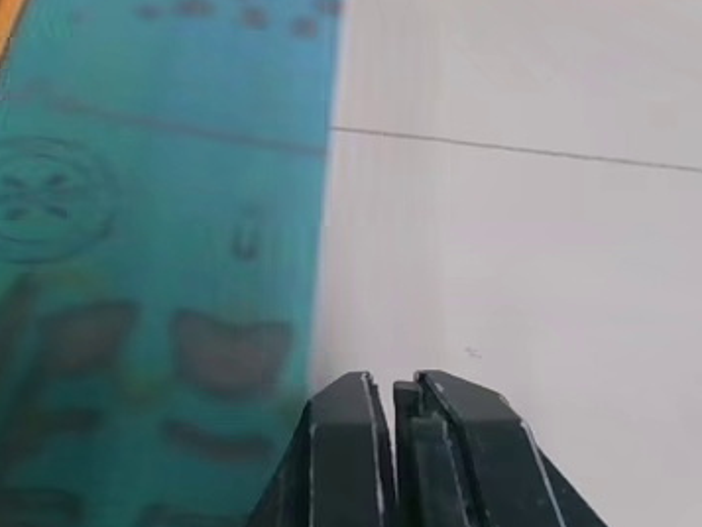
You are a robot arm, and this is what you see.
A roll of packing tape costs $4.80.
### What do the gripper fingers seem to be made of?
They look like black plastic or coated metal.

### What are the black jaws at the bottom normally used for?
Gripping and holding objects

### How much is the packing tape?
The packing tape costs $4.80.

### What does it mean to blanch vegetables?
Boil briefly, then chill in ice water

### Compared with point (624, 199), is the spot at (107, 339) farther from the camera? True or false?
False.

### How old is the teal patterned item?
Can't tell from the photo

